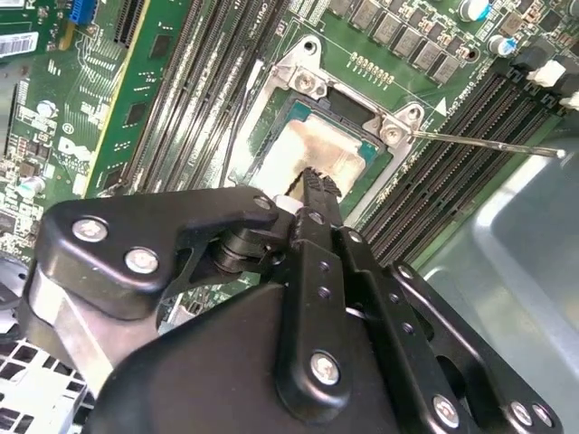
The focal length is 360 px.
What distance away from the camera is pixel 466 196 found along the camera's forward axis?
7.29 inches

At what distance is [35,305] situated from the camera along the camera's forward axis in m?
0.07

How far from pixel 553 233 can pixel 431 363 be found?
114 millimetres

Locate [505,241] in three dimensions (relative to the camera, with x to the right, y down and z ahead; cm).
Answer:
(10.5, 1.3, 17.1)

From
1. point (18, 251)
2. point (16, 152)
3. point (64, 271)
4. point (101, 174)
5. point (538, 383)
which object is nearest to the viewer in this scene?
point (64, 271)

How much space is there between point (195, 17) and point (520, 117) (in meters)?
0.15

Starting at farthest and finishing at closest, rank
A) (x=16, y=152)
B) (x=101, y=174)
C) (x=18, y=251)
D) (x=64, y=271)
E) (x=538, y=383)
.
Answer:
(x=18, y=251) → (x=16, y=152) → (x=101, y=174) → (x=538, y=383) → (x=64, y=271)

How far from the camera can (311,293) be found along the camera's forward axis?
0.259 feet

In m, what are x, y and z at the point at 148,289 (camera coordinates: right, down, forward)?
(-0.025, 0.014, 0.066)

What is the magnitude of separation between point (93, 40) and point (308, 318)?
0.15 metres

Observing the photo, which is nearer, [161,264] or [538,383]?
[161,264]

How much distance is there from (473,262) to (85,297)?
0.17 m

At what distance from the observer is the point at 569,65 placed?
0.480ft

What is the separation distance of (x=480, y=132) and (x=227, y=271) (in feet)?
0.44

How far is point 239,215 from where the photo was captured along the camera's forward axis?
0.334 feet

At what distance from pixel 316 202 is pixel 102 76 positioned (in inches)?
4.34

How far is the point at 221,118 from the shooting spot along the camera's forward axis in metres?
0.17

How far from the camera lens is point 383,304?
8.9cm

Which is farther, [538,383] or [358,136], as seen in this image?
[358,136]

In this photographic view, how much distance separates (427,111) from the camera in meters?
0.16

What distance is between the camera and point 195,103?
16.1 centimetres

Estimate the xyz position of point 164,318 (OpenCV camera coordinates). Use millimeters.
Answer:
(-79, 66, 228)
